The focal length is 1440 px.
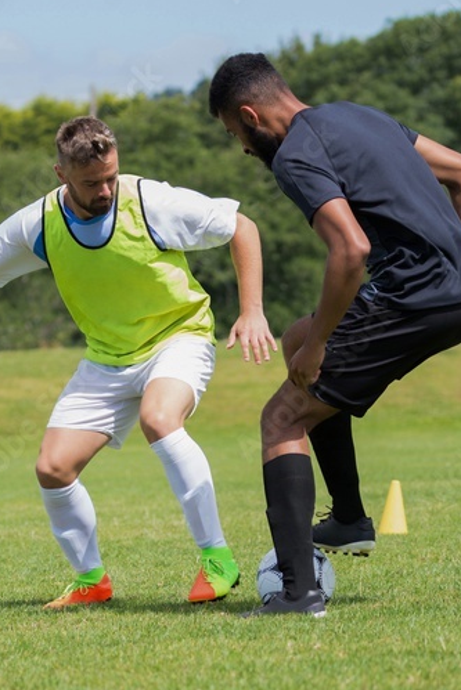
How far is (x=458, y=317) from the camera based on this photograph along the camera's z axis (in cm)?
674

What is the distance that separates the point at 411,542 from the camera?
407 inches

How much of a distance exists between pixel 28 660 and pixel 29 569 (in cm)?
411

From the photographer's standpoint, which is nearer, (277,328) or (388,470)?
(388,470)

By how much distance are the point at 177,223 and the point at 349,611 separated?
2.10 meters

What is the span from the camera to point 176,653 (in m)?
5.73

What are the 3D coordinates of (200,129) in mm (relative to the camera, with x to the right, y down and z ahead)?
(-1702, -11872, 79929)

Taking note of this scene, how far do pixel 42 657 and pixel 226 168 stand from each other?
2625 inches

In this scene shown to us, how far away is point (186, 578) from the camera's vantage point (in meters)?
8.80

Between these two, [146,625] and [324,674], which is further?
[146,625]

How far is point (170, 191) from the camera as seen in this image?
738cm

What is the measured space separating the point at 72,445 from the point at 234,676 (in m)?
2.51

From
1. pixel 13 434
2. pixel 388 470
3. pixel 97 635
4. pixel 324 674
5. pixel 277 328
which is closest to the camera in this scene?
pixel 324 674

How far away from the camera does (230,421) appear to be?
1315 inches

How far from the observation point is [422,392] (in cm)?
3526

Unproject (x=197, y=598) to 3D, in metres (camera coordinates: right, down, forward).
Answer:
(-0.17, 1.30, 7.29)

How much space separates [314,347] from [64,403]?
68.5 inches

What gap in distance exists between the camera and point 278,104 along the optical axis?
6.53m

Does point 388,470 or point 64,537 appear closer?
point 64,537

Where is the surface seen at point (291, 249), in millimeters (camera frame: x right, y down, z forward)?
(2889, -4540, 69141)

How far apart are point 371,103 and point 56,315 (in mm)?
23018

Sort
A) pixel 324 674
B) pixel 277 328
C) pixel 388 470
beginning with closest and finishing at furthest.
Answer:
1. pixel 324 674
2. pixel 388 470
3. pixel 277 328

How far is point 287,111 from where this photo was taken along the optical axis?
6553 mm
